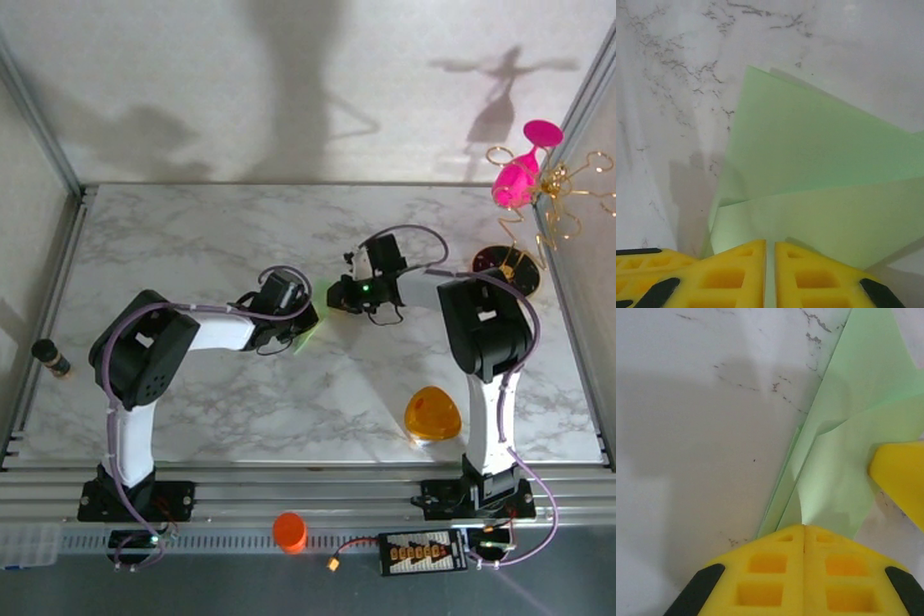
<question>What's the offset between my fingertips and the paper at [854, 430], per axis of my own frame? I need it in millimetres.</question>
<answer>21 millimeters right, 32 millimeters up, 30 millimeters forward</answer>
